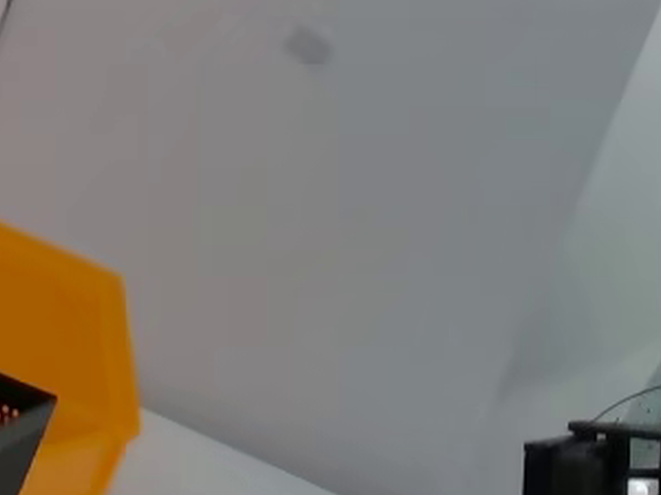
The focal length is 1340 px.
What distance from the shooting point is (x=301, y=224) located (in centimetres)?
89.3

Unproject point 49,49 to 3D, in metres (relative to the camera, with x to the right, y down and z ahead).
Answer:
(-0.185, -0.131, 0.914)

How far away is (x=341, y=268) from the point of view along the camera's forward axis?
890 millimetres

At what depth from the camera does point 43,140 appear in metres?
0.918

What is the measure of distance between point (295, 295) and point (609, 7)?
27.3cm

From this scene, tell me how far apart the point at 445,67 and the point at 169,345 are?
0.261 metres

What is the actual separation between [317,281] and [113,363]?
0.309m

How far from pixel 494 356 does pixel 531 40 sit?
20.5 centimetres

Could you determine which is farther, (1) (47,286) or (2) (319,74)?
(2) (319,74)

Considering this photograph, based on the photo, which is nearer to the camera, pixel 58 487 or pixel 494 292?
pixel 58 487

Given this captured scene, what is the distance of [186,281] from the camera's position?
0.907m

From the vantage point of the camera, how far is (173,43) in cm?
90.1

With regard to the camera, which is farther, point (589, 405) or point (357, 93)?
point (589, 405)

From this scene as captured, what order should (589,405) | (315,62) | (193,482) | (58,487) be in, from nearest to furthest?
(58,487)
(193,482)
(315,62)
(589,405)

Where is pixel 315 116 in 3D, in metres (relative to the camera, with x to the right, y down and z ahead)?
(-0.010, -0.086, 0.888)

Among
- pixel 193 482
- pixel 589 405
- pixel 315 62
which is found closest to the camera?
pixel 193 482

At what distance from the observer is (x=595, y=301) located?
8.564 ft

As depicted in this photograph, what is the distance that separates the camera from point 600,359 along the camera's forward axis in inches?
102.97

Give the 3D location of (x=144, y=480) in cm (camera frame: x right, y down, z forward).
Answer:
(-10.1, 12.7, 73.4)

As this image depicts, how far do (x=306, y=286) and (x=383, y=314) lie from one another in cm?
5.5

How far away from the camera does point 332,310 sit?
35.12 inches

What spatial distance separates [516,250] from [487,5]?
0.158 m

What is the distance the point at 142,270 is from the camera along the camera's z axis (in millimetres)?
912
